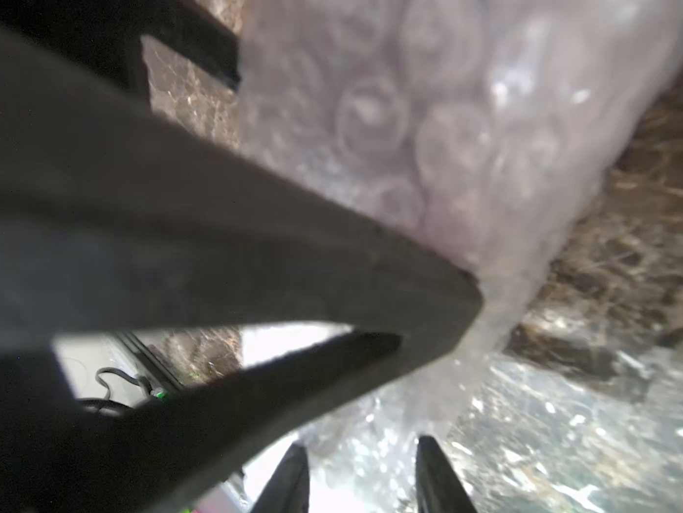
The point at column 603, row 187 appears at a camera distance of 7.5 cm.
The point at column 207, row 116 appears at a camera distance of 17.3 cm.
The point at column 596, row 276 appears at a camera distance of 8.1 cm.
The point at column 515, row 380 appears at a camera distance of 10.5 cm.
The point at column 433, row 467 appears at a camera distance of 7.7 cm.
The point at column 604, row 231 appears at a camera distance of 7.7 cm.
